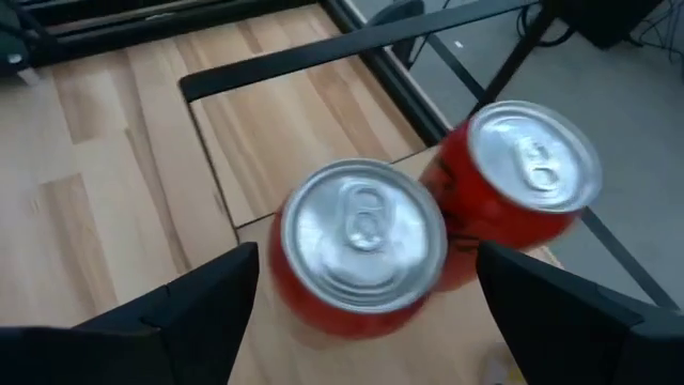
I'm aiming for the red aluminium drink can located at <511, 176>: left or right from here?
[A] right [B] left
[A]
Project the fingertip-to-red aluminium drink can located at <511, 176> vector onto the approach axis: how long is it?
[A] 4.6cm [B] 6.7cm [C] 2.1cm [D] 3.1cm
[D]
